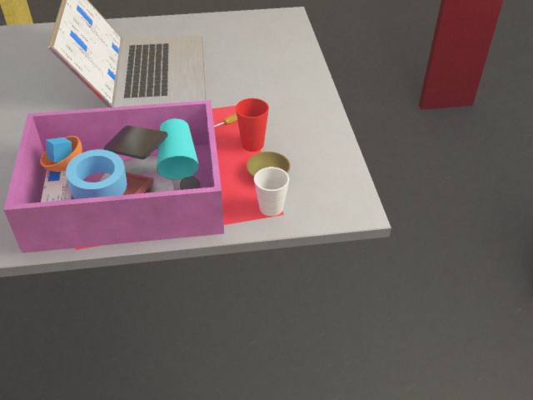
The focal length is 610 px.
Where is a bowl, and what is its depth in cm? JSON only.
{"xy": [267, 162], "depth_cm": 138.9}
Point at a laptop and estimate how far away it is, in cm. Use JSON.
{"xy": [127, 60], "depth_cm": 169.0}
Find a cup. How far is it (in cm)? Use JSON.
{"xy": [271, 198], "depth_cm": 123.0}
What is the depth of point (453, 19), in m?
2.789
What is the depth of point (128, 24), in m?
1.860
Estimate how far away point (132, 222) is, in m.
1.183
